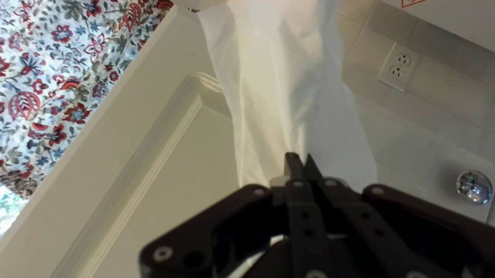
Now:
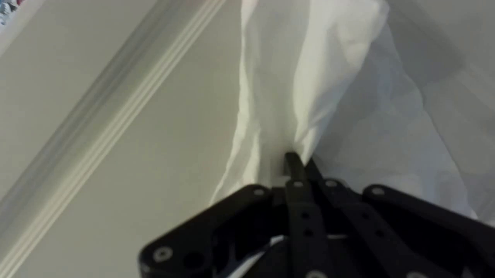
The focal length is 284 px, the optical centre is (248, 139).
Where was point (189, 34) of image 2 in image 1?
[162, 163]
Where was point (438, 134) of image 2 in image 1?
hidden
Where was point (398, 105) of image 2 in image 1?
hidden
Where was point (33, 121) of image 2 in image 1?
[64, 236]
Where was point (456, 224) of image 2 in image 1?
on the gripper
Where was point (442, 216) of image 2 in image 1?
on the gripper
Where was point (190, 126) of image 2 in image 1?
[167, 223]
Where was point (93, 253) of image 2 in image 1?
out of view
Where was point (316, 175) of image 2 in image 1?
on the gripper
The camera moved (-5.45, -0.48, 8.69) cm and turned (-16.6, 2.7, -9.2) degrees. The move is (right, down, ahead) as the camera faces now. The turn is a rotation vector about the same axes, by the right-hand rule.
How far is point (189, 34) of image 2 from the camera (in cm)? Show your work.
Match in image 1: (162, 163)
Lens distortion: small
With the camera's turn undone = (162, 163) rotated by (16.6, -2.7, 9.2) degrees = (149, 64)
Parallax in x = 149 − 189 = -40 px
Pixels from centre = 149 − 248 = -99 px
Depth = (focal length × move right − pixels from centre × move ahead) / parallax = (284 × (-5.45) − (-99) × 8.69) / (-40) = (-1547.8 − (-860.31)) / (-40) = -687.49 / (-40) = 17.2 cm
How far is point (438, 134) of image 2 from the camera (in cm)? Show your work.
Match in image 1: hidden, so can't triangulate
Estimated depth ≈ 18.4 cm
